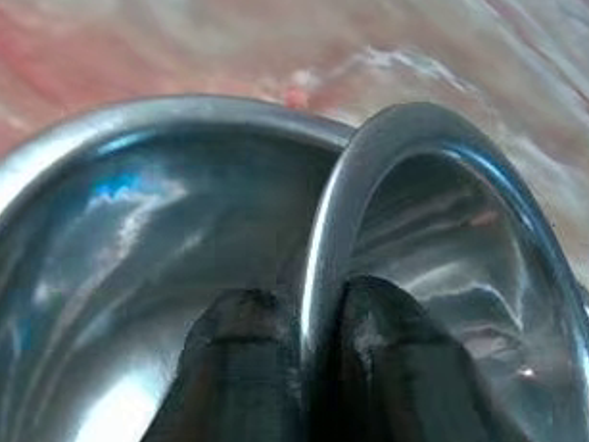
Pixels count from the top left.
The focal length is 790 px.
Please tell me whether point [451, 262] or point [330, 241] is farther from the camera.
Point [451, 262].
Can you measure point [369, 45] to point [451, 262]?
20.3 cm.
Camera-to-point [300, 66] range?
30.5 cm.
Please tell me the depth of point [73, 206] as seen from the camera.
15.6 cm.
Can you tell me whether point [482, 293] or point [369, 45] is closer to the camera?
Point [482, 293].
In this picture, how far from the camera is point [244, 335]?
7.5 cm.
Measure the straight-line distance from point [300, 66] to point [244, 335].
24.1 cm.
